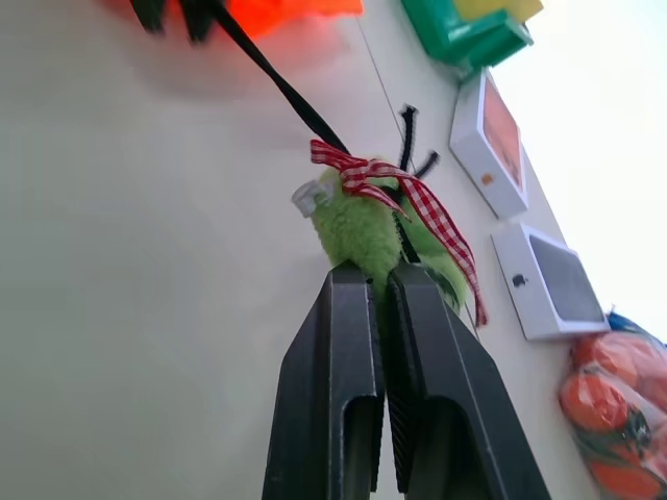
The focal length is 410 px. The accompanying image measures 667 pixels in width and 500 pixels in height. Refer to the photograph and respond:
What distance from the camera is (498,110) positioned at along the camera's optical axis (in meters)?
0.425

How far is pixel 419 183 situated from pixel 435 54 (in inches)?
15.02

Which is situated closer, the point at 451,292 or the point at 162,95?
the point at 451,292

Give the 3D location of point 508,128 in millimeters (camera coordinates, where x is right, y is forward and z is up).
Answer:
(189, 430, 128)

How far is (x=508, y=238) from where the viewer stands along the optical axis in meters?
0.350

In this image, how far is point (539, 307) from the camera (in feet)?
1.051

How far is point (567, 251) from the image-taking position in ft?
1.384

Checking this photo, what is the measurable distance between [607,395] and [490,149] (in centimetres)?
21.2

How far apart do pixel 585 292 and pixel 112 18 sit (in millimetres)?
437

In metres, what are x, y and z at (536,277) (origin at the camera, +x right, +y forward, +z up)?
(0.166, 0.327, -0.022)

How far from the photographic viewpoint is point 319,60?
25.6 centimetres

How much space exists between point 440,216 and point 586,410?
0.938 feet

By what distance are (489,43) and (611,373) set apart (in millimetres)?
364

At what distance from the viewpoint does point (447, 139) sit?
0.377 metres

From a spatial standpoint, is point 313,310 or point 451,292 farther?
point 451,292

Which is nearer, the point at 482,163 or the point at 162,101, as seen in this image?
the point at 162,101

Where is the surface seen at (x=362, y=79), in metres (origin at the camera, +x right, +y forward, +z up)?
(0.024, 0.292, 0.122)

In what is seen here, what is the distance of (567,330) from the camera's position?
31.8cm

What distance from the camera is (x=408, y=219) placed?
0.110m

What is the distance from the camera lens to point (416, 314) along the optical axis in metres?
0.071

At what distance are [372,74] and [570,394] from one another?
0.285m

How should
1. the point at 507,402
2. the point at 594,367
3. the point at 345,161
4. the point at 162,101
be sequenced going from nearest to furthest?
the point at 507,402 < the point at 345,161 < the point at 162,101 < the point at 594,367

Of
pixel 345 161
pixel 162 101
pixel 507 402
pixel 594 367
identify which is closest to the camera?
pixel 507 402
